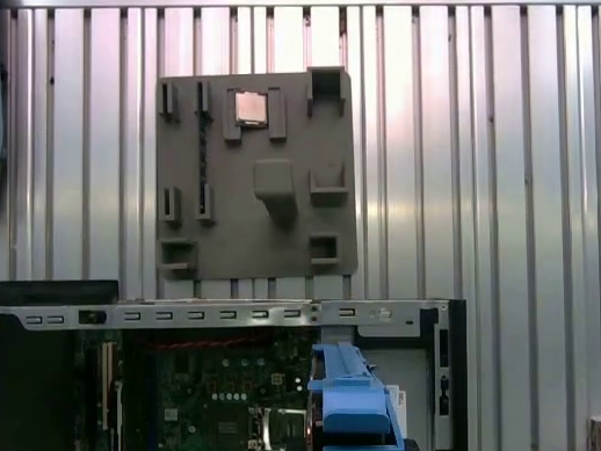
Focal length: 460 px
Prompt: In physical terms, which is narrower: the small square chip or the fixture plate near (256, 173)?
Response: small square chip

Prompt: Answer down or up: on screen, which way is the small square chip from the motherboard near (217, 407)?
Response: up

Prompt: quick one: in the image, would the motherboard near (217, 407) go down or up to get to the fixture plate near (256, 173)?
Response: up

